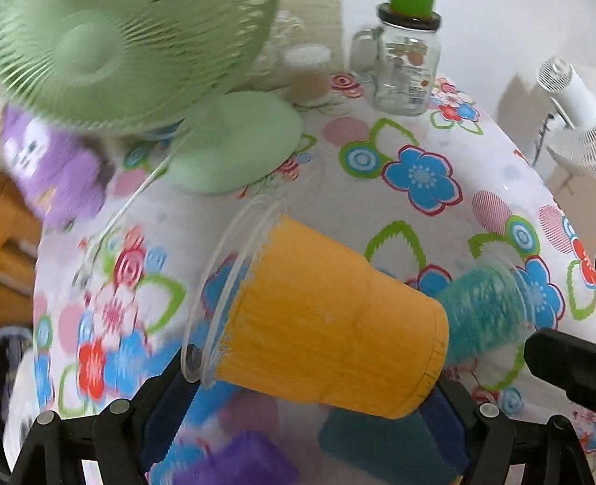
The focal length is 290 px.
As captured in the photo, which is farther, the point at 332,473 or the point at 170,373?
the point at 332,473

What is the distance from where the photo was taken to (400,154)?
303 millimetres

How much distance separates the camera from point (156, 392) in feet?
0.235

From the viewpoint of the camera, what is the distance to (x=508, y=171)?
0.917 ft

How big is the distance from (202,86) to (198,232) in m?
0.156

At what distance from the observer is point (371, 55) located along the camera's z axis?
29.2cm

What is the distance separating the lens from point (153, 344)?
237 mm

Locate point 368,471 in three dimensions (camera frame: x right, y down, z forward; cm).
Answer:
(4.7, 14.8, 14.0)

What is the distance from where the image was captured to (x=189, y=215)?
0.298m

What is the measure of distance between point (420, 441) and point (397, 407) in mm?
89

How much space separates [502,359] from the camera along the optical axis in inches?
7.47

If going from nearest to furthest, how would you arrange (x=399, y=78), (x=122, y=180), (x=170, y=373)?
(x=170, y=373) < (x=399, y=78) < (x=122, y=180)

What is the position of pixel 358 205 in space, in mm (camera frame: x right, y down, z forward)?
(59, -37, 278)

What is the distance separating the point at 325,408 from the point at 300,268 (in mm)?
169

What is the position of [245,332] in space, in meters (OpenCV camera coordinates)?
(-0.014, 0.024, 0.073)

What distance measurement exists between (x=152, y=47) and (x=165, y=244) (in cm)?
21.0

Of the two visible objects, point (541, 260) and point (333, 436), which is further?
point (541, 260)

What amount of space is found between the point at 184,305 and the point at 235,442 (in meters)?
0.138

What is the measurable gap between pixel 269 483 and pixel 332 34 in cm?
50.5

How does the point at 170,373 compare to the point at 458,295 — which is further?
the point at 458,295

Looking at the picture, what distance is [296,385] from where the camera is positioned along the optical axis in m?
0.080

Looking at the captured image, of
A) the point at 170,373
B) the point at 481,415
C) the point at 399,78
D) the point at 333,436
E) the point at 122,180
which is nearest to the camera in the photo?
the point at 481,415

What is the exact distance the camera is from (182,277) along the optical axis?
265mm
